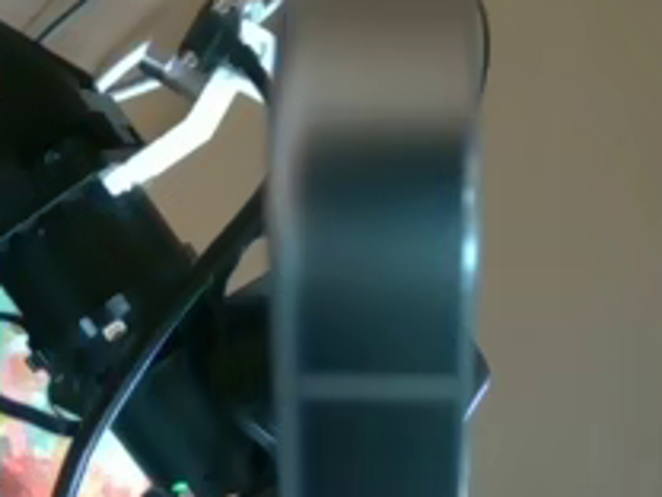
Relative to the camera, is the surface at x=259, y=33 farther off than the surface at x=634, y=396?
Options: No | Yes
No
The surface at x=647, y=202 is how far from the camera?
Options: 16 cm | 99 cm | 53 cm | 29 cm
99 cm
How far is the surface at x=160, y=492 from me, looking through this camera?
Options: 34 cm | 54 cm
34 cm
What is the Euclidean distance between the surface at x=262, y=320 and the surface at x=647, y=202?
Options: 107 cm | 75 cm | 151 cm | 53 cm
75 cm
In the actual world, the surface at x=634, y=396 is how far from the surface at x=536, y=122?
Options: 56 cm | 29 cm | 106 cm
29 cm
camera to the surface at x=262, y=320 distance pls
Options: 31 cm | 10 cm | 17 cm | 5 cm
31 cm
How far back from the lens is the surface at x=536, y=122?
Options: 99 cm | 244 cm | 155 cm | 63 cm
99 cm
